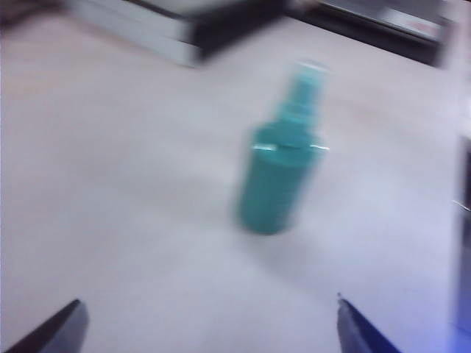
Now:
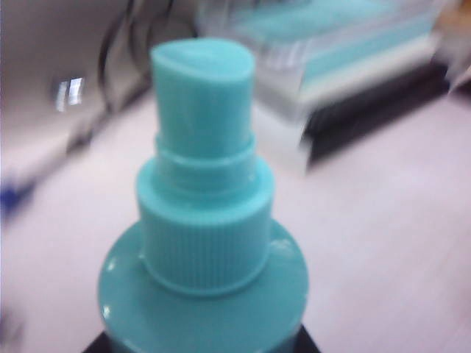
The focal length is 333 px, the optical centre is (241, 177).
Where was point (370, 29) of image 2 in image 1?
out of view
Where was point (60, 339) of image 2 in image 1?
[17, 191]
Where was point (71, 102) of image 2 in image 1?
out of view
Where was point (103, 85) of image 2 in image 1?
out of view
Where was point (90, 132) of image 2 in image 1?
out of view
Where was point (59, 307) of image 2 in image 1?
[6, 174]
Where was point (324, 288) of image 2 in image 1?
[222, 134]
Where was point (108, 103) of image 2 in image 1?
out of view
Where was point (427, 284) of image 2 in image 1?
hidden
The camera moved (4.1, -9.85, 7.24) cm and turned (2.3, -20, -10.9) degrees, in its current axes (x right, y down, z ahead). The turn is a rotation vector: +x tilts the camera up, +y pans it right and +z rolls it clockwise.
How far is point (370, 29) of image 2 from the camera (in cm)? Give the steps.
In image 1: out of view, so can't triangulate
Estimated depth ≈ 34.0 cm
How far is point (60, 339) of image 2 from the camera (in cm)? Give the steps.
In image 1: (17, 191)
Lens distortion: small
With the camera's turn undone = (17, 191) rotated by (-2.3, 20, 10.9) degrees = (158, 175)
Shift in y = 175 − 339 = -164 px
Pixels from centre = 175 − 177 = -2 px
Depth = (focal length × move down − pixels from centre × move ahead) / shift = (333 × (-9.85) − (-2) × 7.24) / (-164) = (-3280.05 − (-14.48)) / (-164) = -3265.57 / (-164) = 19.9 cm
